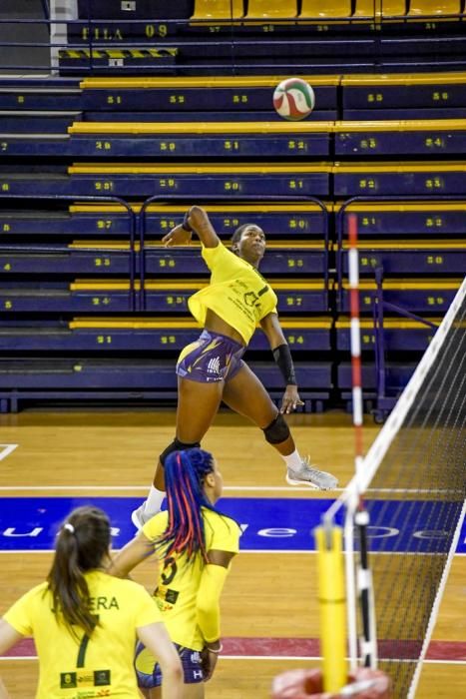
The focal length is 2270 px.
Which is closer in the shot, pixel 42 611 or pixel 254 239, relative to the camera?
pixel 42 611

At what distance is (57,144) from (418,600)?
54.0 ft

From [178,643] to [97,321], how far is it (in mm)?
18227

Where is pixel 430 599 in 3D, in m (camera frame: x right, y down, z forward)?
(1.07, 1.35, 12.26)

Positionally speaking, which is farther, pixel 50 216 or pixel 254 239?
pixel 50 216

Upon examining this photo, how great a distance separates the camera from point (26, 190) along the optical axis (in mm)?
27372

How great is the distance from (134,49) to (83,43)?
1.00 m

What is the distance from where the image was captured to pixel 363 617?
6319 mm

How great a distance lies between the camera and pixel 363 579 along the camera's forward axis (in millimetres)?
6219

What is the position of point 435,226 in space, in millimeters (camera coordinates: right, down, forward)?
(2378, -1447, 26709)

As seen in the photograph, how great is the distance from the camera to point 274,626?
524 inches

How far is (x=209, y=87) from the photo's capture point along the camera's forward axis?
28.1m

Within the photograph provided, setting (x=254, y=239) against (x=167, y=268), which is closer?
(x=254, y=239)

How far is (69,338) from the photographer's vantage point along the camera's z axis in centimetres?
2660

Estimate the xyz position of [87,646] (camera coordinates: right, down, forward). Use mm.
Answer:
(-471, 960, 7353)

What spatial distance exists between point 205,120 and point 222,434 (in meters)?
5.52

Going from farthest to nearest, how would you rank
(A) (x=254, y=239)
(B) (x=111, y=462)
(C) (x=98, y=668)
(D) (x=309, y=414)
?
(D) (x=309, y=414), (B) (x=111, y=462), (A) (x=254, y=239), (C) (x=98, y=668)

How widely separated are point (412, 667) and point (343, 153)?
17134mm

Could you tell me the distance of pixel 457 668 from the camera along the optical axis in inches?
472

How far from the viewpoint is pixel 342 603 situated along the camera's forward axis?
529 cm

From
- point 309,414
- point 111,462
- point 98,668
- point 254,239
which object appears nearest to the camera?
point 98,668

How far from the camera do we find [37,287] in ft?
90.8

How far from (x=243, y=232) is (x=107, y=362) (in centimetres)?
1038
